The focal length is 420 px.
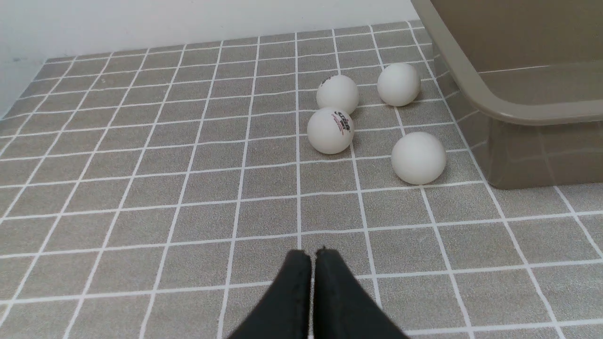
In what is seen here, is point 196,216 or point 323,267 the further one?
point 196,216

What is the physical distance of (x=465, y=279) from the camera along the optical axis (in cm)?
27.2

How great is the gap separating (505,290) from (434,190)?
0.306 ft

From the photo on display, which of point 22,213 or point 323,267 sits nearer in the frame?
point 323,267

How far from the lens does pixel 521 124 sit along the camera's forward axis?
26.0cm

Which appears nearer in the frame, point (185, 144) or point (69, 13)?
point (185, 144)

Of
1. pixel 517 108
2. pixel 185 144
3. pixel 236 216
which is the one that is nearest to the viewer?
pixel 517 108

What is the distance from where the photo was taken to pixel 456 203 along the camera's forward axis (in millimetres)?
322

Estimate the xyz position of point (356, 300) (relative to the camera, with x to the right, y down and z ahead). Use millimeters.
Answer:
(11, 26, 87)

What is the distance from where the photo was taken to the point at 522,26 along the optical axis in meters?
0.434

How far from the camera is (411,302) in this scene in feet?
0.858

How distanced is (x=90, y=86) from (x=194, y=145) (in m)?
0.199

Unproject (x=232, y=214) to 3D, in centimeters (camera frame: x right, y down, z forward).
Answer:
(-5.5, 3.1, 32.3)

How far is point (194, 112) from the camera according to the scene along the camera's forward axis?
1.415 ft

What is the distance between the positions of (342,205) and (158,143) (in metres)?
0.188

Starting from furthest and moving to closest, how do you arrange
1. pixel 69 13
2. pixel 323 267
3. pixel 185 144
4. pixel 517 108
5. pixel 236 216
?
pixel 69 13 → pixel 185 144 → pixel 236 216 → pixel 517 108 → pixel 323 267

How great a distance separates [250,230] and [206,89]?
0.215m

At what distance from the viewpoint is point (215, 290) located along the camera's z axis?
277mm

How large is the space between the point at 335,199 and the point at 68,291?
7.71 inches

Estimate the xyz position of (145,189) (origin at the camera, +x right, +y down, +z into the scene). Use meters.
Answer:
(-0.130, 0.012, 0.350)

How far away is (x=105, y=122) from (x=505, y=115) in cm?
37.3

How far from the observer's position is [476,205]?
1.047ft

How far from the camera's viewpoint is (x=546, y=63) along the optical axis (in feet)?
1.489
